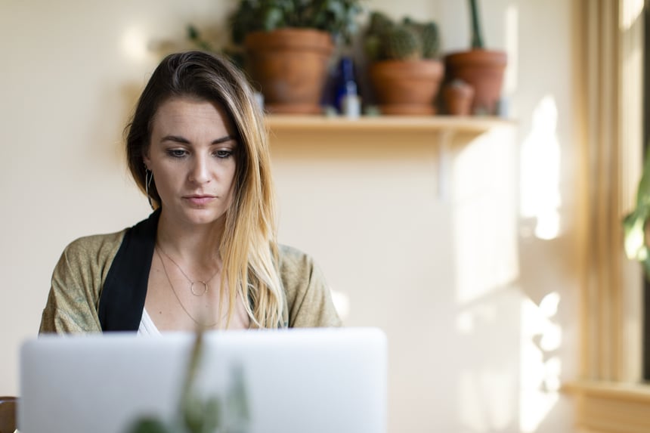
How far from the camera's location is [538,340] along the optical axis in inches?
104

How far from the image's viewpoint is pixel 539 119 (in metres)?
2.61

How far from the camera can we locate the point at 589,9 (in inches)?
101

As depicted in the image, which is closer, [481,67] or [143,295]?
[143,295]

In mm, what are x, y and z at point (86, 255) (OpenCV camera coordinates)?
(-485, 80, 1429)

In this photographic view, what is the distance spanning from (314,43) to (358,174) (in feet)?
1.65

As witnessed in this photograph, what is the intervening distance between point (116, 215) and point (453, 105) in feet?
4.07

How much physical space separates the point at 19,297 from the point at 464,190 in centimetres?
162

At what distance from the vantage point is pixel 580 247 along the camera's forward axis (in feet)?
8.62

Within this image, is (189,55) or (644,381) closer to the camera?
(189,55)

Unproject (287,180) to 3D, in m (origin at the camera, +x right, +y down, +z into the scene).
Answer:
(-0.13, -0.13, 2.53)

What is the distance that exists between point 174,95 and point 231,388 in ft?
3.06

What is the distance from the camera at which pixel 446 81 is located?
258cm

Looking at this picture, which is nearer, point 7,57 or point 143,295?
point 143,295

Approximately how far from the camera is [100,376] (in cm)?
74

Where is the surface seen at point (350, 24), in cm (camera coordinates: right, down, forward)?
(9, -65, 239)

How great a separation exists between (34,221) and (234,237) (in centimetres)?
127

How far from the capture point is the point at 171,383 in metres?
0.75

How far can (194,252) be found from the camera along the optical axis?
4.99 feet

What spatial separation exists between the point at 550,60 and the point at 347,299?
3.83 feet

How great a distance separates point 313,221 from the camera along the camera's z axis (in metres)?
2.54
